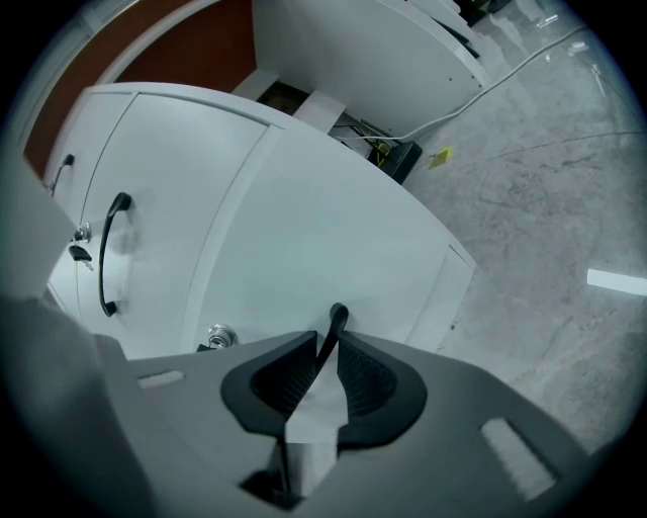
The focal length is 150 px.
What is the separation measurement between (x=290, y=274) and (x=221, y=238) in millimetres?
53

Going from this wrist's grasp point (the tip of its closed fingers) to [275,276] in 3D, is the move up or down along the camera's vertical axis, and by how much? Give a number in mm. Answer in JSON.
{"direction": "up", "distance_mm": 39}

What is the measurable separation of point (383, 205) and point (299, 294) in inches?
3.66

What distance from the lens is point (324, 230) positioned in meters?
0.104

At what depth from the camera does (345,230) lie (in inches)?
4.23

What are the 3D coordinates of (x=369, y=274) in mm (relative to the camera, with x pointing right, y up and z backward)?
(33, -14, -115)

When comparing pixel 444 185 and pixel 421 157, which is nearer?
pixel 444 185

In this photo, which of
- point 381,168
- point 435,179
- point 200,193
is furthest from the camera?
point 381,168

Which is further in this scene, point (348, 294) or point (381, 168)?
point (381, 168)

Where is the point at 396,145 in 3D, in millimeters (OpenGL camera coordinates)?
(270, 427, -478)

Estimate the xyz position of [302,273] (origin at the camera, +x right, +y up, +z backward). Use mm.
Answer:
(-16, -12, -103)

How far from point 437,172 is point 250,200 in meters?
0.420

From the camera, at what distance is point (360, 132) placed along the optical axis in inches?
21.25

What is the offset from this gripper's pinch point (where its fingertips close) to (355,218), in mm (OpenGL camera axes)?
(28, 81, -2)

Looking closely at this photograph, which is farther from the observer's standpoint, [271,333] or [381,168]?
[381,168]

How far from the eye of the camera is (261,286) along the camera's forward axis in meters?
0.097

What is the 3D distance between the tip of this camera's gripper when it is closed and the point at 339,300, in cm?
2.6

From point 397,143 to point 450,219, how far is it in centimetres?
42.8

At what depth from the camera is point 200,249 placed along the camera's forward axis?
0.291ft

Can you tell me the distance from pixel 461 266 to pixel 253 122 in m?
0.255

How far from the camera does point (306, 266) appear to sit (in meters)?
0.103

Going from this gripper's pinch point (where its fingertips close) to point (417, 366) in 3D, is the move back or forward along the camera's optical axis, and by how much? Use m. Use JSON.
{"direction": "back", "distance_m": 0.052}

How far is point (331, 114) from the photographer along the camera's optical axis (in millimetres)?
466

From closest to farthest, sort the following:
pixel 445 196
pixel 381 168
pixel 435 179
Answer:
1. pixel 445 196
2. pixel 435 179
3. pixel 381 168

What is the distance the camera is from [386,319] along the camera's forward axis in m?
0.123

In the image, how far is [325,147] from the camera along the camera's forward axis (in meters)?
0.099

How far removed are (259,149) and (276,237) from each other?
65 mm
